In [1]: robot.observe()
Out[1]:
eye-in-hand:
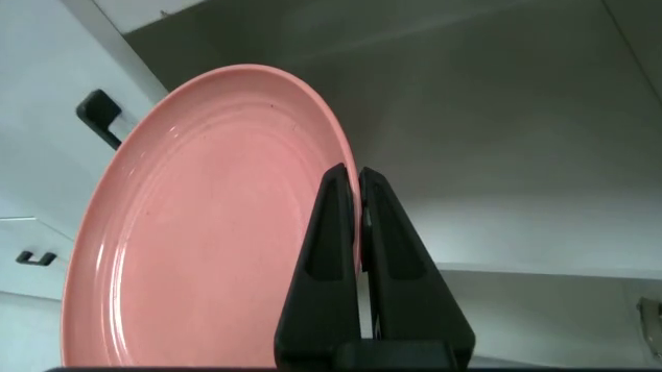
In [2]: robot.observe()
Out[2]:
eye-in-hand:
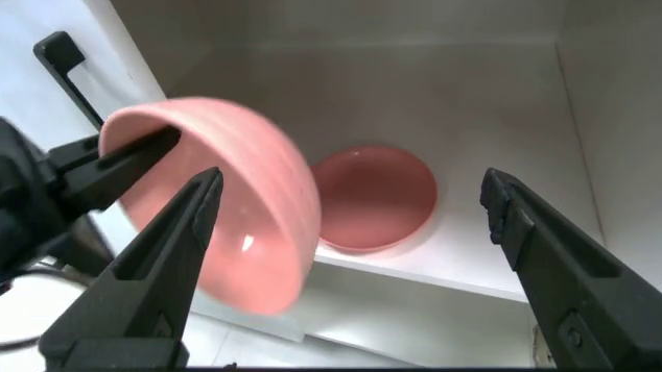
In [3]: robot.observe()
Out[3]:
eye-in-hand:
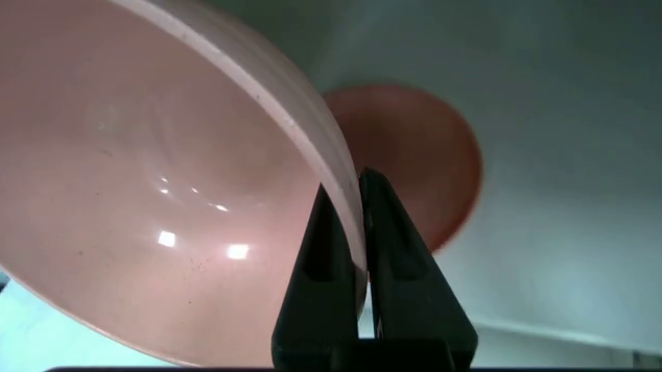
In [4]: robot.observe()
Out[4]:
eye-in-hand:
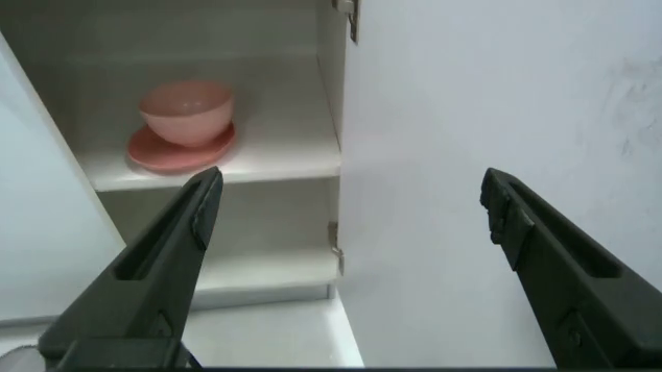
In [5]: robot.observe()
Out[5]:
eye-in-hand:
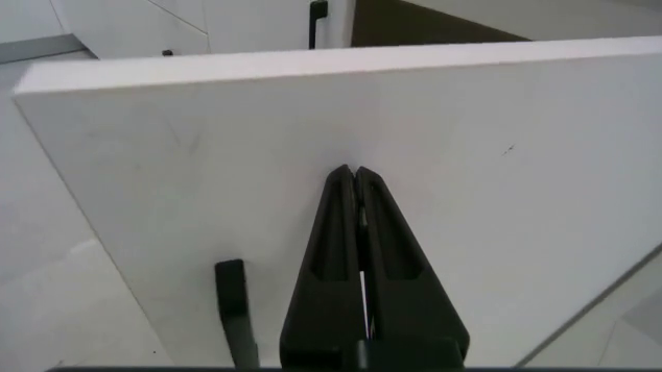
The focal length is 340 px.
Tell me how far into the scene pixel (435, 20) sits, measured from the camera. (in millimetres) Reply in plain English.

Its depth is about 349mm.

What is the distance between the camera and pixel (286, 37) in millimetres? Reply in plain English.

Close to 559mm.

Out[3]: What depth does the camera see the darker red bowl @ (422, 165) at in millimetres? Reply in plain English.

223mm or so.

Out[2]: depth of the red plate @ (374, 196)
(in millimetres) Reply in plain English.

Maybe 397mm.

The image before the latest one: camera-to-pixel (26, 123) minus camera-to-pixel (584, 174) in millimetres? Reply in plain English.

About 250mm.

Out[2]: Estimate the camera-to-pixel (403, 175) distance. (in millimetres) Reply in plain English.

I'd estimate 402mm.

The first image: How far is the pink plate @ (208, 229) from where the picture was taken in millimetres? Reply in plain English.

162mm.

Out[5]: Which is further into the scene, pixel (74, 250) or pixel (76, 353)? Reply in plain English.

My answer is pixel (74, 250).

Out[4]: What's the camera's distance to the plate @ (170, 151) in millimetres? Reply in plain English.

The depth is 511mm.

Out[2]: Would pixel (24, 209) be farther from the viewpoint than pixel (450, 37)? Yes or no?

no

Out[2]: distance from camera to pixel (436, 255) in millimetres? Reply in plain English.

The depth is 352mm.

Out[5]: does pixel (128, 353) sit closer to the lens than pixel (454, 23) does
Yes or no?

no

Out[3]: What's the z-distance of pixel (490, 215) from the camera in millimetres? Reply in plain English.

That's 199mm.

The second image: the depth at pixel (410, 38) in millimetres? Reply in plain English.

614mm, roughly.

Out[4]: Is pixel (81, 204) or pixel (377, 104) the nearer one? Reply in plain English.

Pixel (377, 104) is nearer.

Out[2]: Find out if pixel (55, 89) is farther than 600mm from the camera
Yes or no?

no

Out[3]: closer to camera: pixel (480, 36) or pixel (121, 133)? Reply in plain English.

Pretty sure it's pixel (121, 133).

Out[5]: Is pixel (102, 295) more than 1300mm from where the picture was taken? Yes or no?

no

